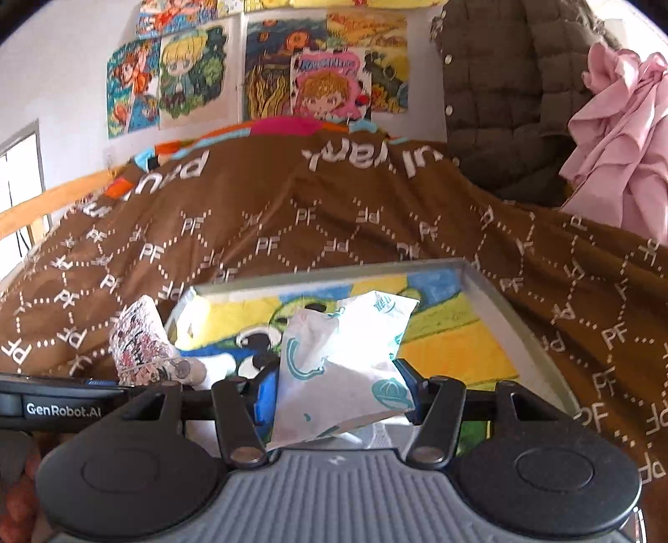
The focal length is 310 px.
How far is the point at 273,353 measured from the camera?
0.305m

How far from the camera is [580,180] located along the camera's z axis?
12.45 inches

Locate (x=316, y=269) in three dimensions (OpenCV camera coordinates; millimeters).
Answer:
(-28, -27, 401)

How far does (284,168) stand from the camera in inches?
19.47

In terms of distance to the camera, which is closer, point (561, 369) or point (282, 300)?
point (561, 369)

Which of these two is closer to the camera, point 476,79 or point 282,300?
point 282,300

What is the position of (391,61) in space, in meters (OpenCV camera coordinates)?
(0.169, -0.723, 0.775)

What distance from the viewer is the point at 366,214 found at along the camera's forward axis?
42.3 centimetres

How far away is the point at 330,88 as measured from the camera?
0.816 meters

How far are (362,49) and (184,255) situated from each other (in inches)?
33.18

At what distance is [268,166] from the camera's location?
498 mm

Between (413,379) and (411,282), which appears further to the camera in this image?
(411,282)

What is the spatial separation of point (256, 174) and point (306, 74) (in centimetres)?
56.3

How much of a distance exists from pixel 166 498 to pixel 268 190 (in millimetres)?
478

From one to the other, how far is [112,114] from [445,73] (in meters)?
1.132

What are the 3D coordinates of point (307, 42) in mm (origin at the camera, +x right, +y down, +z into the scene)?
(-96, -775, 739)

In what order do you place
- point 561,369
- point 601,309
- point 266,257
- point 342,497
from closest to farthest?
point 342,497, point 561,369, point 601,309, point 266,257

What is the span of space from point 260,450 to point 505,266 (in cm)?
38.5

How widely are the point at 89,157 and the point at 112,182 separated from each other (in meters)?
0.477

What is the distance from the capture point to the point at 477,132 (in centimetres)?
57.1

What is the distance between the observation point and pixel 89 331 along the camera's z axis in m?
0.273

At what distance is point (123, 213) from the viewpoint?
46.2cm

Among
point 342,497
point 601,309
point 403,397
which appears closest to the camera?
point 342,497
